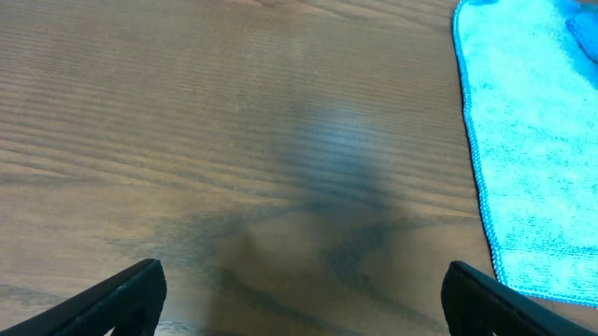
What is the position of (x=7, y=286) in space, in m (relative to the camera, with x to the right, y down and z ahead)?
(-0.152, 0.061, 0.156)

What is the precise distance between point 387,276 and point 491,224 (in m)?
0.084

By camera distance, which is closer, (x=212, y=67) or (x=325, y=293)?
(x=325, y=293)

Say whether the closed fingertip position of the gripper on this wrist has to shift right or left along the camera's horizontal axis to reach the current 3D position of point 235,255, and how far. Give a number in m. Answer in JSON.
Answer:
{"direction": "left", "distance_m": 0.037}

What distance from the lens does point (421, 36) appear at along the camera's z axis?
27.4 centimetres

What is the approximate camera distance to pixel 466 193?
21.0cm

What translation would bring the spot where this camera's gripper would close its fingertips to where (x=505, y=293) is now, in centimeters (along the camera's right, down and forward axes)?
(4.9, -0.4, -2.5)

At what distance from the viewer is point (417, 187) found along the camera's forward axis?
20.8cm

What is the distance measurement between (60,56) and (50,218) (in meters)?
0.126

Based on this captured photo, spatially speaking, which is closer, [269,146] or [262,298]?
[262,298]

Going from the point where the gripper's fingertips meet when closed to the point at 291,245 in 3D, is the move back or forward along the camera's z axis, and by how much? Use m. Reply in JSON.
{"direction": "forward", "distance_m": 0.086}

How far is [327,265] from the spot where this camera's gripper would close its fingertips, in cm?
8.8

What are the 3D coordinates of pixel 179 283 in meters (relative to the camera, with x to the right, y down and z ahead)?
(-0.067, 0.063, 0.166)

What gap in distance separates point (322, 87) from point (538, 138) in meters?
0.176

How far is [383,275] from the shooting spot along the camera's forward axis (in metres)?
0.180

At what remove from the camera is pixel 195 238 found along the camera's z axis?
0.581 ft

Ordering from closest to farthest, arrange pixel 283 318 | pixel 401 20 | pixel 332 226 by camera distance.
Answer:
pixel 283 318, pixel 332 226, pixel 401 20

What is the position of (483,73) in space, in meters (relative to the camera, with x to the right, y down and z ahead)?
(0.159, -0.084, 0.263)

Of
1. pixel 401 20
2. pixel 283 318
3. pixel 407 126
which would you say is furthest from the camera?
pixel 401 20

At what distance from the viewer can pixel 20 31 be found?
0.227 metres

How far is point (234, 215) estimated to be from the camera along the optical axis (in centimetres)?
18.6

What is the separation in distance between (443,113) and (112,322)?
0.243m

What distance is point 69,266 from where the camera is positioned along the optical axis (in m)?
0.163

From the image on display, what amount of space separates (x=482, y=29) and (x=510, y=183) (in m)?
0.163

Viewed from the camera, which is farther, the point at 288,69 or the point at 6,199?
the point at 288,69

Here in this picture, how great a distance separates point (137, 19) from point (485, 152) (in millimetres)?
294

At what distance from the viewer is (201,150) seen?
20.1 centimetres
